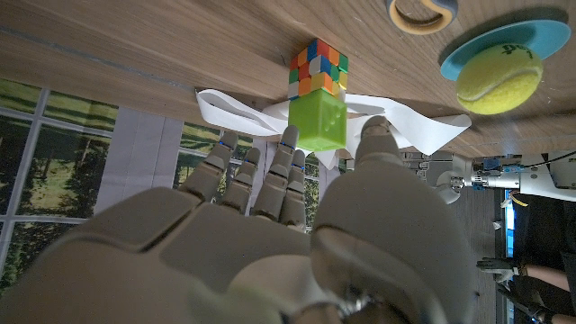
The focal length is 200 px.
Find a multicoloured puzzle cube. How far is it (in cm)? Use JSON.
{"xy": [319, 67], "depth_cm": 22.9}
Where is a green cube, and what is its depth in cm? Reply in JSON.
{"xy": [317, 112], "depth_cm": 22.8}
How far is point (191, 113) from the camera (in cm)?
53.3
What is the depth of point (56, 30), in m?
0.25
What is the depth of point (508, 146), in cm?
60.3
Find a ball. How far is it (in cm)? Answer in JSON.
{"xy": [500, 75], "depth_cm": 19.8}
